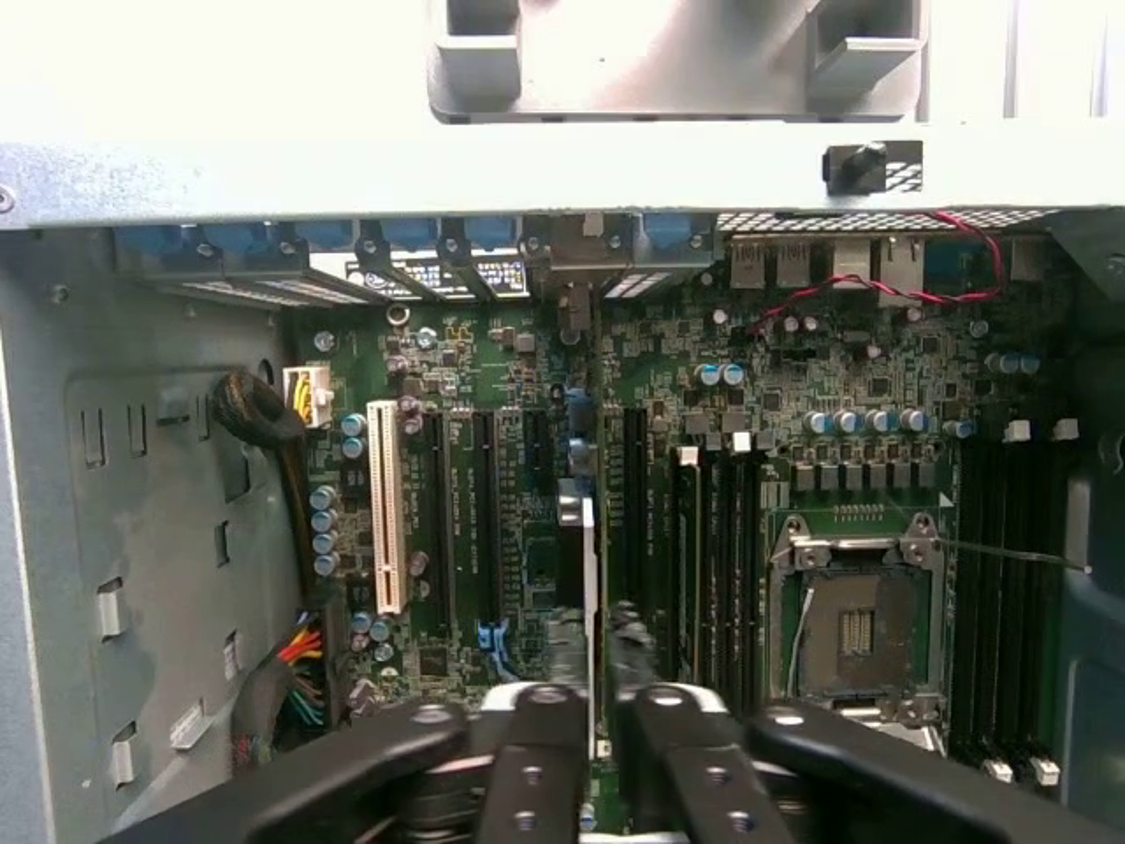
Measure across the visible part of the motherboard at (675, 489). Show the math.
Real size ≈ 31.8 cm
Edges: (307, 466), (1055, 513)
Size in pixels = √((1055 − 307)² + (513 − 466)²) = 749 px
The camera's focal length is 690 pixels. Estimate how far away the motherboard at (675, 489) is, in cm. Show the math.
Distance from the camera = focal length × real size / size in pixels = 690 × 31.8 / 749 = 29.3 cm
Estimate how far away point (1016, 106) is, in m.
0.297
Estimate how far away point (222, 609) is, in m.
0.227
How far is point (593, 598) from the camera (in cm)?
22.0
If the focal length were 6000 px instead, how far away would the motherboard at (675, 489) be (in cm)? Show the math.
Distance from the camera = focal length × real size / size in pixels = 6000 × 31.8 / 749 = 254.7 cm
